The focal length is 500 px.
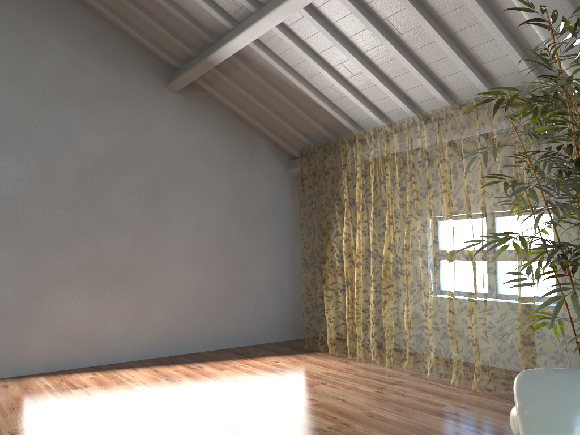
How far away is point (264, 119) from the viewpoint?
6541 millimetres

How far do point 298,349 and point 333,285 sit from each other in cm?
1030

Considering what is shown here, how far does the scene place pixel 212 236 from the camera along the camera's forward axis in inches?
252

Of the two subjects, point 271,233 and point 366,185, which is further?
point 366,185

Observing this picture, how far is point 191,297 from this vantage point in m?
6.16

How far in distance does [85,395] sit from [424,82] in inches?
162

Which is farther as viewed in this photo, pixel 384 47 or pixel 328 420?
pixel 384 47

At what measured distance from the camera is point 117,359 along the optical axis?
18.4 ft

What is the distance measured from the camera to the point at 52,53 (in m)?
5.41

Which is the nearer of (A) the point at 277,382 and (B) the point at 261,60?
(A) the point at 277,382

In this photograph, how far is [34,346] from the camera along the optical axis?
512 cm

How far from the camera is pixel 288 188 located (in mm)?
7144

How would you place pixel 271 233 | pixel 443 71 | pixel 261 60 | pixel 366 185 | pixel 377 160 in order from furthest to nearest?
pixel 366 185 > pixel 377 160 > pixel 271 233 > pixel 261 60 > pixel 443 71

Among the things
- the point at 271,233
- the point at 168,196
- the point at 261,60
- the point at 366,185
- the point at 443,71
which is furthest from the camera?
the point at 366,185

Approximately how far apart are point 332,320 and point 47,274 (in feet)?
64.6

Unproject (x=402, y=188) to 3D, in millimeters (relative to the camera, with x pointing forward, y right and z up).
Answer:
(14557, 3275, 845)

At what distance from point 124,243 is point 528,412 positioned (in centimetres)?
489

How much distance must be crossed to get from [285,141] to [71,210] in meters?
2.85

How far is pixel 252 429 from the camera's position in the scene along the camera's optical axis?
135 inches

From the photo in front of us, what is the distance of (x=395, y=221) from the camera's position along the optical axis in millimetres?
13945

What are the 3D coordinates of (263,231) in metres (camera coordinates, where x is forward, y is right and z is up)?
(6.85, -0.36, -0.20)

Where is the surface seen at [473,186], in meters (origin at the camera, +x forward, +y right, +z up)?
(12.63, 4.62, 0.79)

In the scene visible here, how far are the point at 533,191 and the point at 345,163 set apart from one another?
2259 centimetres
